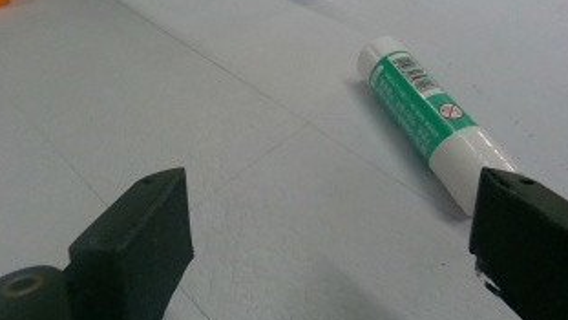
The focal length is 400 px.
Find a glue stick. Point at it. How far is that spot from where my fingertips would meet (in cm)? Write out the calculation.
Where the fingertips would meet: at (326, 192), depth ≈ 11.2 cm
Glue stick: at (455, 145), depth ≈ 15.4 cm
Ahead = object depth − fingertip depth = 15.4 − 11.2 = 4.2 cm
Right of the fingertips ≈ 5.3 cm
Down from the fingertips ≈ -1.6 cm
Total distance = √(ahead² + right² + down²) = √(4.2² + 5.3² + (-1.6)²) = 6.9 cm
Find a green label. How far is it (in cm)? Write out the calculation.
Position in the image: (422, 108)
Edge pixels: (394, 118), (438, 85)
Span in the image = √((438 − 394)² + (118 − 85)²) = 55 px
Real span ≈ 2.3 cm
Depth = focal length × real span ÷ span in the image = 400 × 2.3 ÷ 55 = 16.7 cm
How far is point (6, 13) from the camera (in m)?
0.25
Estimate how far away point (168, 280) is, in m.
0.09
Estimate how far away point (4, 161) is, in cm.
17.1
